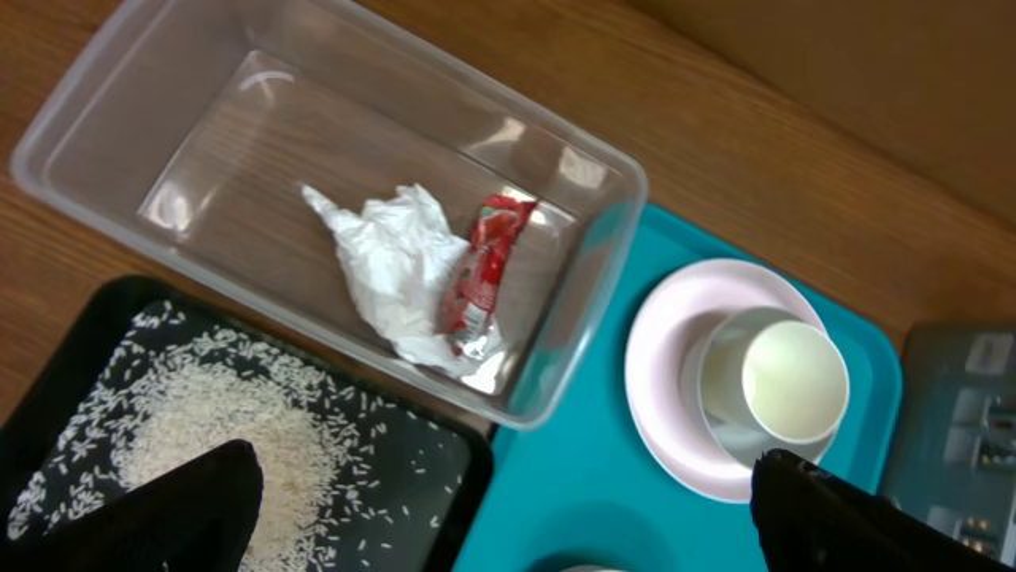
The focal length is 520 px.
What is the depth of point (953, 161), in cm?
47.3
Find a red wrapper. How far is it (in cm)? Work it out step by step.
Position in the image: (470, 294)
Edge pixels: (457, 264), (500, 279)
Size in pixels = sqrt((500 - 457)^2 + (279 - 264)^2) = 46 px
True size: about 3.3 cm
Distance = focal length * true size / size in pixels = 520 * 3.3 / 46 = 37.3 cm
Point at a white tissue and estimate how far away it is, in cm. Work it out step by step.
Position in the image: (400, 251)
Edge pixels: (352, 296), (466, 242)
Size in pixels = sqrt((466 - 352)^2 + (296 - 242)^2) = 126 px
True size: about 9.0 cm
Distance = focal length * true size / size in pixels = 520 * 9.0 / 126 = 37.1 cm
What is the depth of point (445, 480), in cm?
36.7
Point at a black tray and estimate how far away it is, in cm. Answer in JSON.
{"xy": [65, 382], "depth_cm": 32.1}
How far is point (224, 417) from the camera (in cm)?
34.6
